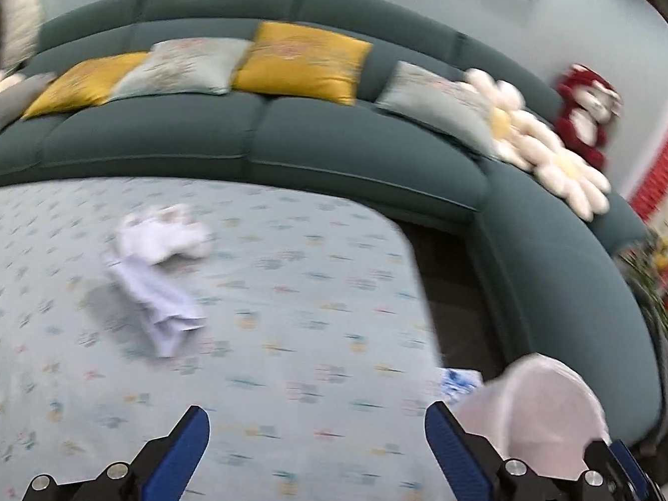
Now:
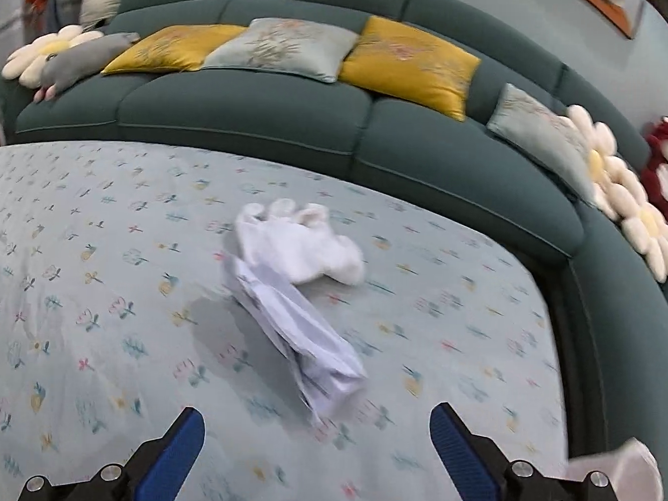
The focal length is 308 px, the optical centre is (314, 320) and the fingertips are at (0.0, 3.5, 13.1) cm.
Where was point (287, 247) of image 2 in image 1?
[148, 239]
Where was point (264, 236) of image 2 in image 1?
[135, 235]
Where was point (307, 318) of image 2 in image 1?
[153, 283]
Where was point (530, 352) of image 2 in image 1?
[382, 286]
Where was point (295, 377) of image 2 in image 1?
[147, 326]
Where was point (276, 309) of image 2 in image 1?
[129, 282]
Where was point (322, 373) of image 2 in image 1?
[163, 320]
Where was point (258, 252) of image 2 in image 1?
[131, 247]
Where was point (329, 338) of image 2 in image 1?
[172, 295]
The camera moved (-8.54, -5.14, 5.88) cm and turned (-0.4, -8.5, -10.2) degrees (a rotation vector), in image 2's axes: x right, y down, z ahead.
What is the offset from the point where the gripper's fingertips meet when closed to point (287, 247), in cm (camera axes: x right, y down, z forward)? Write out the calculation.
Match in image 1: (148, 239)
Lens distortion: too large to triangulate
Depth ~ 22.4 cm
Right of the camera ~ -2.0 cm
Down from the camera ~ -5.5 cm
From the fingertips = (right, down, depth) - fingertips = (-2.0, -5.5, 22.4) - (0.0, 3.5, 13.1) = (-2.0, -9.0, 9.3) cm
Between the fingers? no
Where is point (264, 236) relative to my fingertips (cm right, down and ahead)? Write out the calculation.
Match in image 1: (135, 235)
Lens distortion: too large to triangulate
Depth ~ 22.8 cm
Right of the camera ~ -3.8 cm
Down from the camera ~ -6.5 cm
From the fingertips = (right, down, depth) - fingertips = (-3.8, -6.5, 22.8) - (0.0, 3.5, 13.1) = (-3.8, -10.0, 9.7) cm
Between the fingers? no
